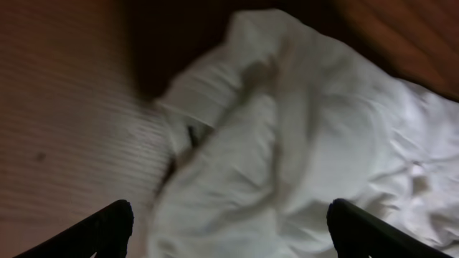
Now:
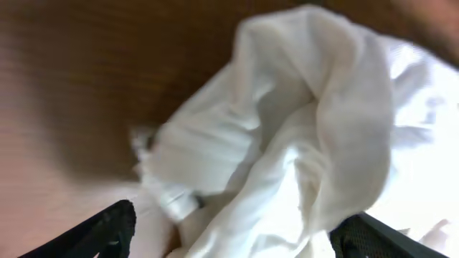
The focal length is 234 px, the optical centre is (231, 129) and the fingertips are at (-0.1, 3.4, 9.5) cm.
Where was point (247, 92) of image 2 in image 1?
[233, 58]
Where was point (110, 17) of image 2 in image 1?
out of view
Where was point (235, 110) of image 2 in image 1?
[224, 67]
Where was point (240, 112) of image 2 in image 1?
[227, 70]
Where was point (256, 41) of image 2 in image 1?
[241, 29]
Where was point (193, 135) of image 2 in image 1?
[197, 82]
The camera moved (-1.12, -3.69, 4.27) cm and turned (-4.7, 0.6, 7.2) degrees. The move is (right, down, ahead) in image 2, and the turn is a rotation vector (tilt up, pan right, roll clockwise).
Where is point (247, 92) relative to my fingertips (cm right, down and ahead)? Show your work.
In image 1: (233, 58)
Lens distortion: small
Without the rotation = (233, 58) rotated by (4.7, -0.6, -7.2) degrees = (220, 37)
Parallax in y = 37 - 92 = -55 px
Pixels from centre = 37 - 129 = -92 px
Depth = (focal length * move down - pixels from centre * move ahead) / parallax = (234 * (-3.69) - (-92) * 4.27) / (-55) = (-863.46 - (-392.84)) / (-55) = -470.62 / (-55) = 8.6 cm
Right of the camera = (x - centre x) * depth / focal length = (247 - 231) * 8.6 / 234 = 0.6 cm
Down from the camera = (y - centre y) * depth / focal length = (92 - 129) * 8.6 / 234 = -1.4 cm
From the fingertips = (right, down, depth) - fingertips = (0.6, -1.4, 8.6) - (-0.1, 3.4, 9.5) = (0.7, -4.8, -0.9) cm
Would the fingertips close on that exact spot? no
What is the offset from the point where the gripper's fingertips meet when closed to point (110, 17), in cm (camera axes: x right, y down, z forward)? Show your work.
In image 1: out of view, so can't triangulate
Depth by eye: about 8.1 cm
Right of the camera = (x - centre x) * depth / focal length = (110 - 231) * 8.1 / 234 = -4.2 cm
Down from the camera = (y - centre y) * depth / focal length = (17 - 129) * 8.1 / 234 = -3.9 cm
From the fingertips = (right, down, depth) - fingertips = (-4.2, -3.9, 8.1) - (-0.1, 3.4, 9.5) = (-4.1, -7.3, -1.4) cm
Would the fingertips close on that exact spot? no
